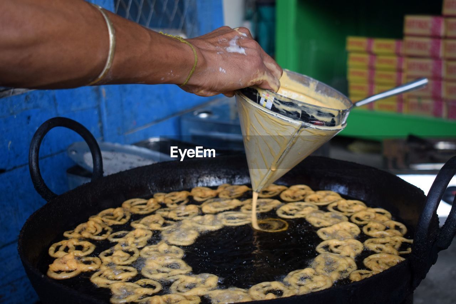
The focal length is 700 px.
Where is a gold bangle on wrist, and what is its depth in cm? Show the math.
Position in the image: (110, 46)
Opposite edges: (102, 8), (102, 79)
Size in the image = 79 - 8 = 71 px
Real size ~ 6.9 cm
Distance = focal length * real size / size in the image = 700 * 6.9 / 71 = 68.0 cm
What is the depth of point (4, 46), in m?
0.64
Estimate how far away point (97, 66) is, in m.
0.69
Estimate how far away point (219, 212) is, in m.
0.97
